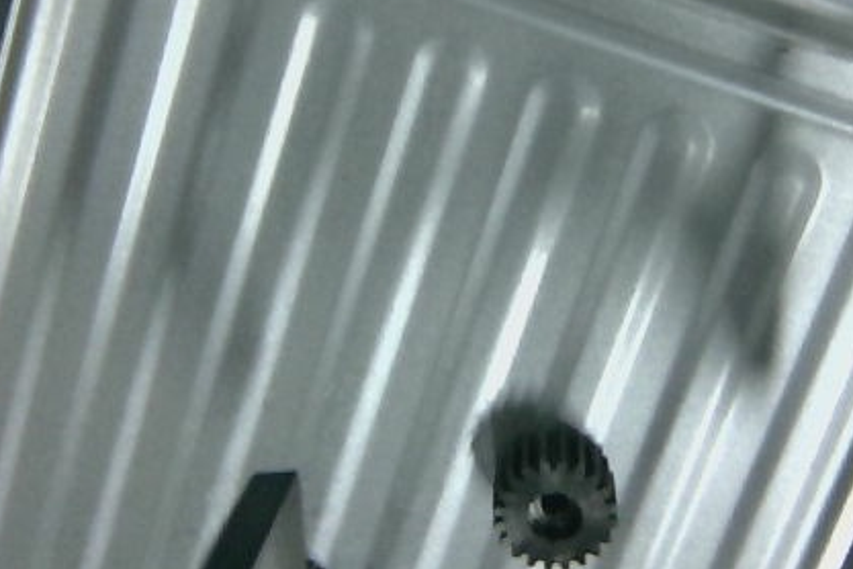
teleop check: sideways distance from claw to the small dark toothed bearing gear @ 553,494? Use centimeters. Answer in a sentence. I need to move sideways to line up with the small dark toothed bearing gear @ 553,494, and the move is 0.4 centimetres left.
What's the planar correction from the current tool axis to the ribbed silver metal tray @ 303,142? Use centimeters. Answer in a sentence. The sideways and vertical offset from the gripper's axis to the ribbed silver metal tray @ 303,142 is 4.8 centimetres left and 5.8 centimetres up.
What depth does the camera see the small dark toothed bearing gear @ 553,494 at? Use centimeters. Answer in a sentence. From where the picture was taken, the small dark toothed bearing gear @ 553,494 is about 16.4 centimetres away.
